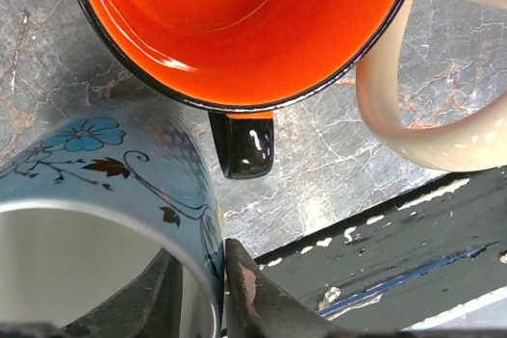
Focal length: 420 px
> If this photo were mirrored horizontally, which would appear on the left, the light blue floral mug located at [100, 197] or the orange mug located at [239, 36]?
the orange mug
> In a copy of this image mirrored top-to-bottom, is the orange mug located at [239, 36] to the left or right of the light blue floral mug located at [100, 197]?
right
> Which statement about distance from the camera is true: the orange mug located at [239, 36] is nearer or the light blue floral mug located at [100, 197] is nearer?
the light blue floral mug is nearer
